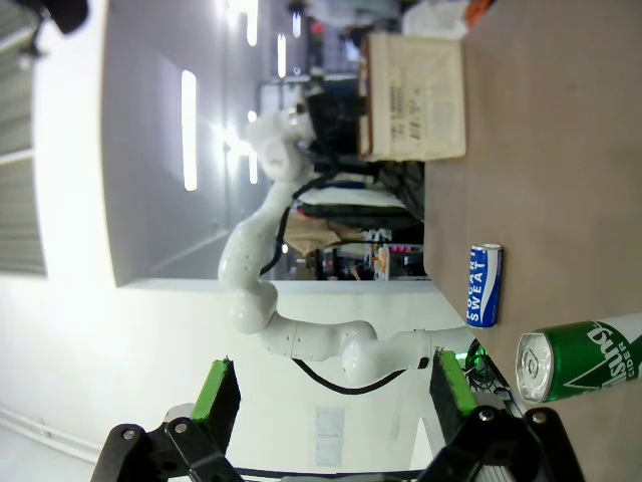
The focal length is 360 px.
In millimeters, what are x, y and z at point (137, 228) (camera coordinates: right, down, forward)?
(-1206, -131, 2151)

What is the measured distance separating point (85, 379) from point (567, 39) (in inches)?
111.04

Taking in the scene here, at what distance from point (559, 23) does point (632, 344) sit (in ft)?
1.159

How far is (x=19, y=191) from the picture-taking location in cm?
212.2

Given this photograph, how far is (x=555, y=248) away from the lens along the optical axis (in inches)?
14.70

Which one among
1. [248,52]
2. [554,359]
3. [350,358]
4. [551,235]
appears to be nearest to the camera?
[554,359]

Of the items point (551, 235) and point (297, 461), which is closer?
point (551, 235)

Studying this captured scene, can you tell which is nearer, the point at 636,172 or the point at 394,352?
the point at 636,172

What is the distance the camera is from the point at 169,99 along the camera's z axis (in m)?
2.473

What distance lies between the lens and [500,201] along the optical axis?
53.9cm

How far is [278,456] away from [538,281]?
7.225 feet

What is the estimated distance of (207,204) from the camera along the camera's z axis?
325.3 cm

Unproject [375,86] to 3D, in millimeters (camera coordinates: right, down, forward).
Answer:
(102, -323, 676)

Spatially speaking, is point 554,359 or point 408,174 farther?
point 408,174

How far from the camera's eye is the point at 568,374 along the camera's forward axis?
169mm

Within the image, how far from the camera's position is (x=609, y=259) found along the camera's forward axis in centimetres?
26.9

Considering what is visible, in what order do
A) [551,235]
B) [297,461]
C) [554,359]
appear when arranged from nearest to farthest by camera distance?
[554,359] → [551,235] → [297,461]

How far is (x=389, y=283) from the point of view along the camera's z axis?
2116mm

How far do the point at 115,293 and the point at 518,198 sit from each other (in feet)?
6.861

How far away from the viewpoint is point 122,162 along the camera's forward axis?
6.443 ft

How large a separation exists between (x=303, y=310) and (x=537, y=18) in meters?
1.833

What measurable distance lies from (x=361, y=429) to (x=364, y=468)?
36.3 cm

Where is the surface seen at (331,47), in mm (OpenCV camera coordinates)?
(75, -2165, 3538)
